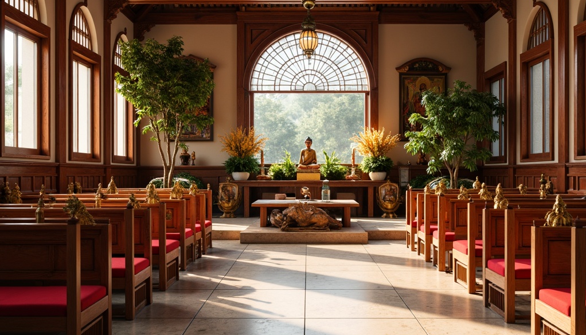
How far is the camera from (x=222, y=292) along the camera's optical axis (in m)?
5.04

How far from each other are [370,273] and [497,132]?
6334mm

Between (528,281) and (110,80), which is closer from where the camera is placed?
(528,281)

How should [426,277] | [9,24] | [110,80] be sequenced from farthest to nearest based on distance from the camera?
[110,80], [9,24], [426,277]

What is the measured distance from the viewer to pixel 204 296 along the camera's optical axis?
4913 mm

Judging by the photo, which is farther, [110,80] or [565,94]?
[110,80]

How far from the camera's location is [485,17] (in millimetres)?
12023

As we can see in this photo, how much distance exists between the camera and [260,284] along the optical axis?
17.5ft

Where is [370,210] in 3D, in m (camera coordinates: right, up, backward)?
(1.67, -0.93, -11.63)

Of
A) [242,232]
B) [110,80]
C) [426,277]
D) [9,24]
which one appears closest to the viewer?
[426,277]

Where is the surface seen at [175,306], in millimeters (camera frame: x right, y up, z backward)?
(-977, -1155, -4551)

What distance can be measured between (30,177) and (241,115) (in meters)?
5.77

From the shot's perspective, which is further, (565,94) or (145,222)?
(565,94)

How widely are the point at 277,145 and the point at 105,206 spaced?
28.1 feet

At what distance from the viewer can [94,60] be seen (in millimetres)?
9911

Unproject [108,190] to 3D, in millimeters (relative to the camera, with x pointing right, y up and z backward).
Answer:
(-2275, -287, -6789)

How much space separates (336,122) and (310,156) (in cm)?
175

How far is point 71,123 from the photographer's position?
872 cm

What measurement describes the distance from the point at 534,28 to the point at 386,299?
22.7 ft

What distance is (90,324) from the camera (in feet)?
10.9

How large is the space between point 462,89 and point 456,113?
2.60 metres

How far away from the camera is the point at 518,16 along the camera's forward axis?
1010 centimetres

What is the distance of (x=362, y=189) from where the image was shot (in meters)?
12.1
